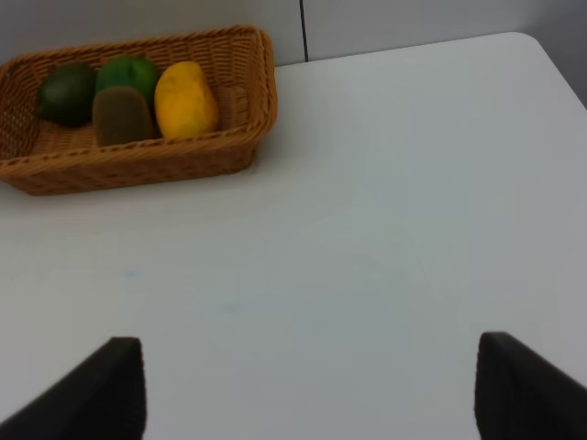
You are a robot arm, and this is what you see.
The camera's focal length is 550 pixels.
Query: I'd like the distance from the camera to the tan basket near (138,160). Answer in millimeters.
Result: 469 millimeters
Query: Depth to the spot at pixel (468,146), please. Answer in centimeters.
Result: 52.2 centimeters
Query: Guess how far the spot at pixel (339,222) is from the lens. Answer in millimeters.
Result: 480 millimeters
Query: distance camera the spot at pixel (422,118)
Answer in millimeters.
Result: 553 millimeters
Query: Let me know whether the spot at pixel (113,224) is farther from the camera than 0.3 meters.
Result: Yep
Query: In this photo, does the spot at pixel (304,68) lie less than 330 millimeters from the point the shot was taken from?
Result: Nope
